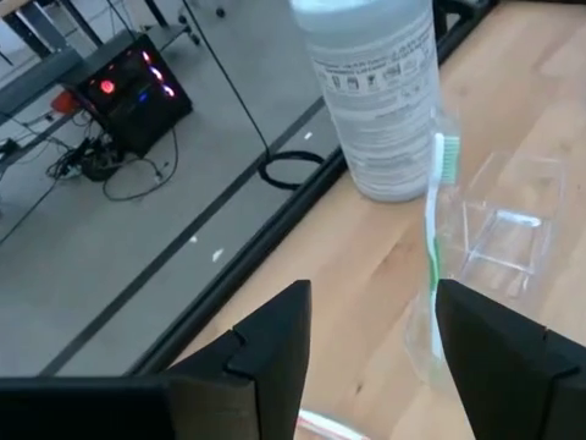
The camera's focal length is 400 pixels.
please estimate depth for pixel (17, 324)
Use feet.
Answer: About 6.1 ft
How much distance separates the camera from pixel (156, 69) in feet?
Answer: About 7.6 ft
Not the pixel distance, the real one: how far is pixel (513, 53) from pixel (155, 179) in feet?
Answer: About 6.4 ft
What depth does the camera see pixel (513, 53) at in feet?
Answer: About 1.6 ft
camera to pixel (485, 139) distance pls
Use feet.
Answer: About 1.4 ft
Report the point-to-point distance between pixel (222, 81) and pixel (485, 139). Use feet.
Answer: About 7.9 ft
